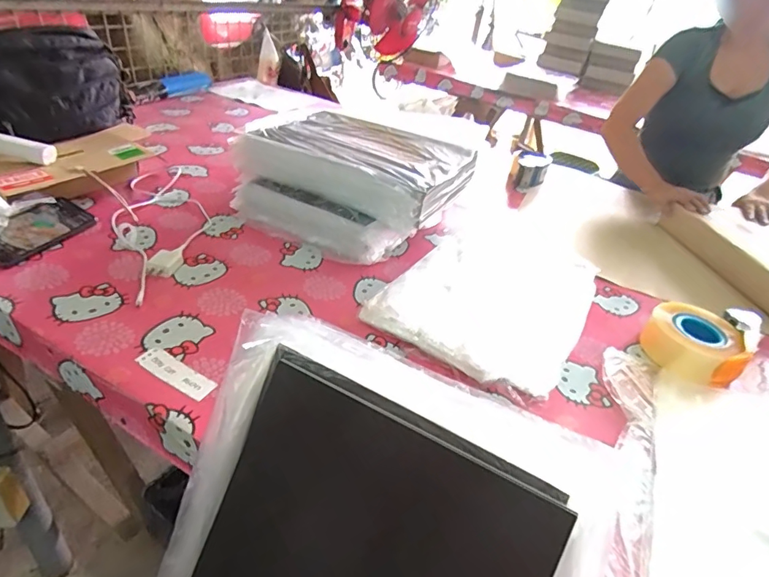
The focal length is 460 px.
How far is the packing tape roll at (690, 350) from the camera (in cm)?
68.8
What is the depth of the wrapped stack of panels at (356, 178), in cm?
91.2
